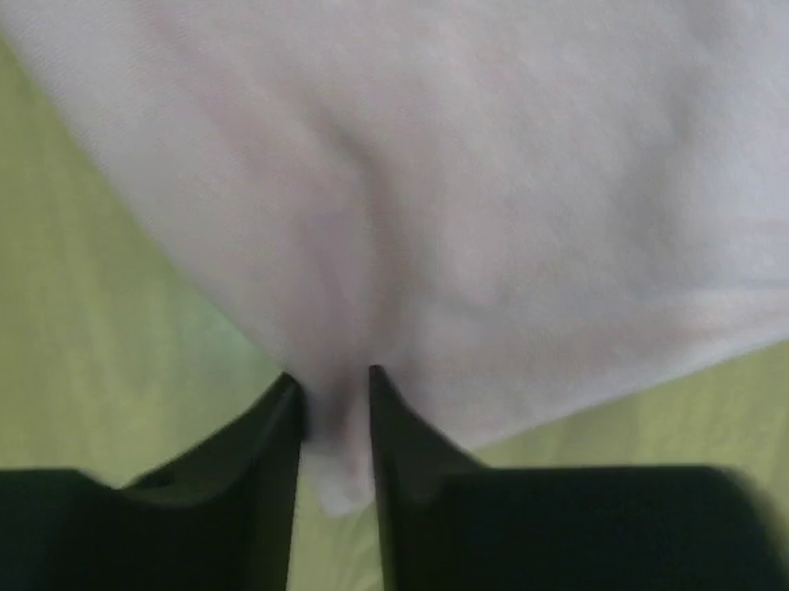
Horizontal alignment with the pink fabric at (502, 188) requires moving which way, left or right? Reply in plain English.
Answer:
That's right.
What is the remaining forward travel for the fingers to reach the pink fabric? Reply in plain English.
Answer:
Looks like 2.6 cm.
